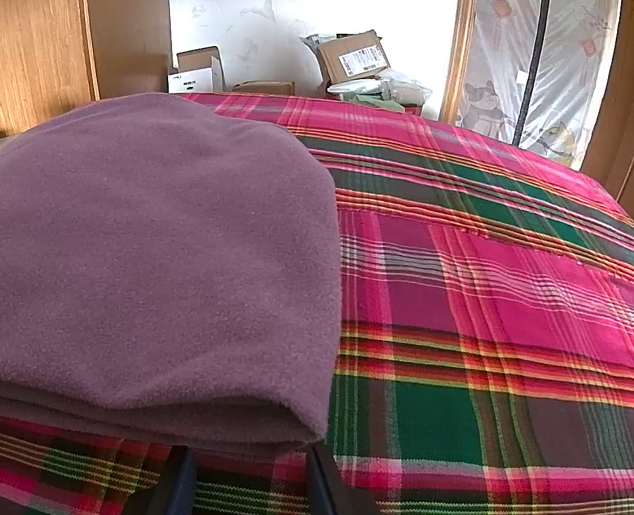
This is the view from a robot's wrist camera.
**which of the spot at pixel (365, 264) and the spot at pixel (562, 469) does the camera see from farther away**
the spot at pixel (365, 264)

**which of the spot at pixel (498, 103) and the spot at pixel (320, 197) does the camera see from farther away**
the spot at pixel (498, 103)

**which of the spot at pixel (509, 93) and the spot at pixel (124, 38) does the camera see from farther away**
the spot at pixel (509, 93)

